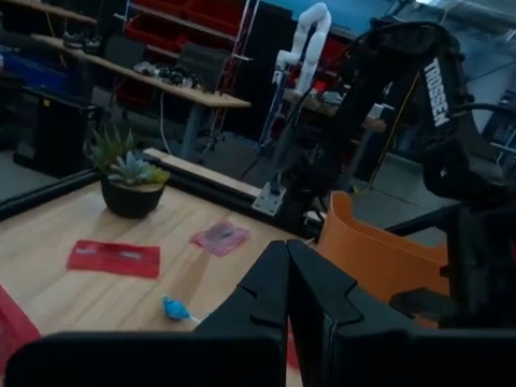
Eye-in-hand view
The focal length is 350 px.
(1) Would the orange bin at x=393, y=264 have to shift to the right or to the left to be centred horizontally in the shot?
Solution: Left.
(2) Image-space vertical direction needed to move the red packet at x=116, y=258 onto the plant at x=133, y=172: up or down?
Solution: Up.
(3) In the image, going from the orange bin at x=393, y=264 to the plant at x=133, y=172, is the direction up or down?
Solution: Up.
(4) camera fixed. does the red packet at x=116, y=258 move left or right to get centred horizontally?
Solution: Right.
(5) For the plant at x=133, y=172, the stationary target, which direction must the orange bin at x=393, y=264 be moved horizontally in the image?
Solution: Left.
